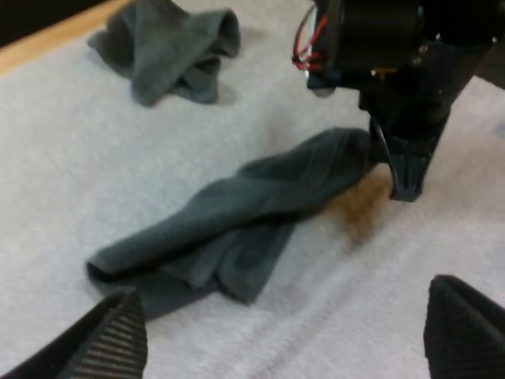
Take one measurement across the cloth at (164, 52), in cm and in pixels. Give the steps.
Physical size: about 17.8 cm
Opposite edges: (98, 52), (237, 52)
Size in the image = 237 - 98 = 139 px
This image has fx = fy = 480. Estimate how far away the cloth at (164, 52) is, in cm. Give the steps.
Distance = focal length * physical size / size in the image = 480 * 17.8 / 139 = 61.5 cm
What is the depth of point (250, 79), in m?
0.624
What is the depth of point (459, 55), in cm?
28.7
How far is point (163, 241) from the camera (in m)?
0.439
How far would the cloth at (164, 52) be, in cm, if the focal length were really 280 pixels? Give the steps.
Distance = focal length * physical size / size in the image = 280 * 17.8 / 139 = 35.9 cm
